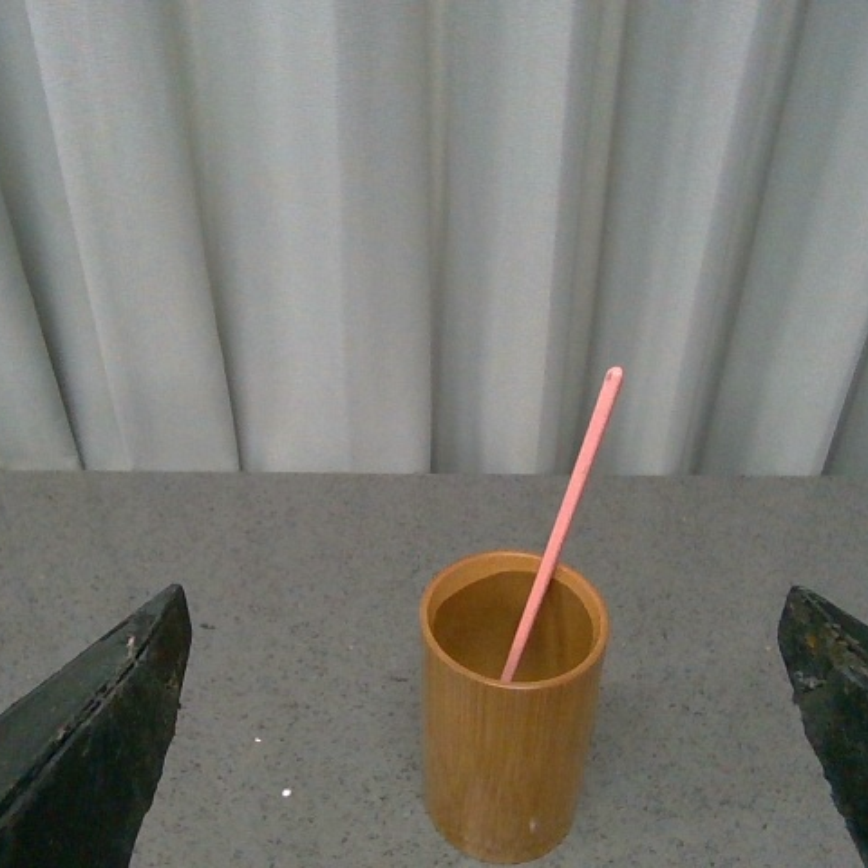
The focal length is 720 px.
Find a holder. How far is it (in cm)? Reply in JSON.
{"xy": [514, 742], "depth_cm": 29.4}
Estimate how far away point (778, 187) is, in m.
0.549
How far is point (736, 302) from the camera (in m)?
0.604
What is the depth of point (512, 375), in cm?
60.9
